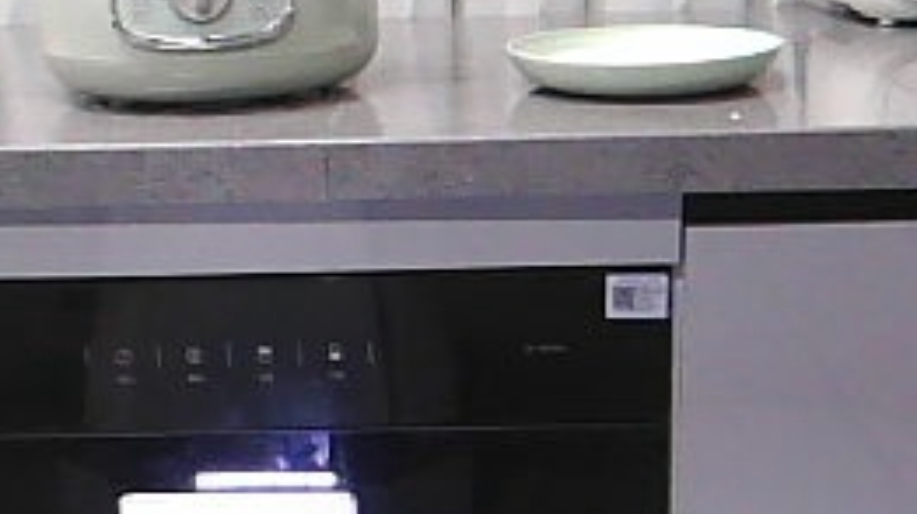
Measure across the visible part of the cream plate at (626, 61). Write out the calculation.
True size ≈ 18.1 cm
Opposite edges: (516, 61), (768, 61)
Size in the image = 768 - 516 = 252 px
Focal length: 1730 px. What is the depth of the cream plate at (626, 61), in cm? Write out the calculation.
Depth = focal length × true size / size in the image = 1730 × 18.1 / 252 = 124.3 cm
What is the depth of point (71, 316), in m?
1.135
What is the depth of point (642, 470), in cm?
116.7
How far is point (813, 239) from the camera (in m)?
1.103
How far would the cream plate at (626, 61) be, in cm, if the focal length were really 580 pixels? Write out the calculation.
Depth = focal length × true size / size in the image = 580 × 18.1 / 252 = 41.7 cm
